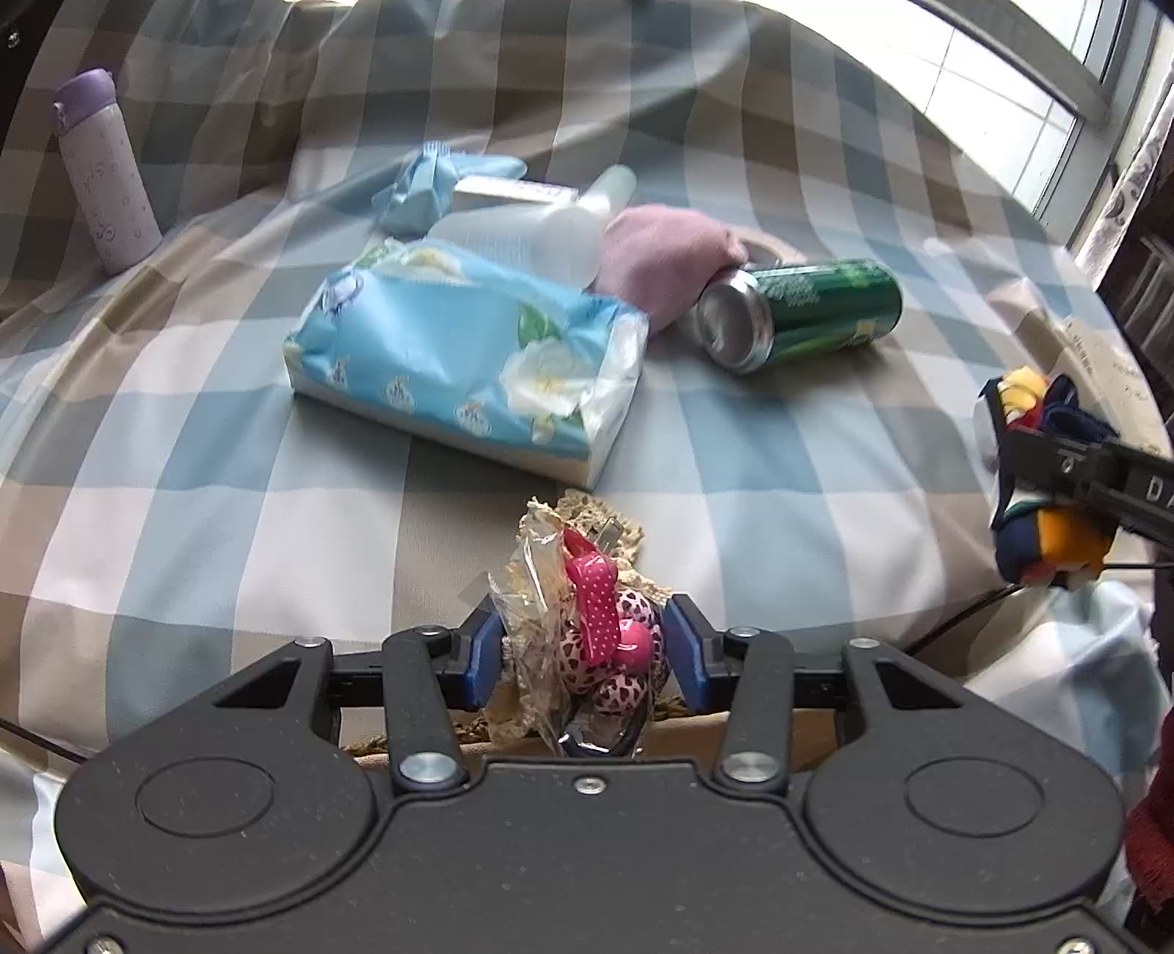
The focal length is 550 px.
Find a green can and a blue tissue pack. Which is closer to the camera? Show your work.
Green can: at (756, 319), depth ≈ 24.9 cm
Blue tissue pack: at (438, 343), depth ≈ 19.6 cm
Compare the depths: 19.6 < 24.9
Closer to the camera: blue tissue pack
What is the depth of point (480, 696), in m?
0.098
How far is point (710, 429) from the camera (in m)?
0.254
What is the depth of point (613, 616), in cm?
12.9
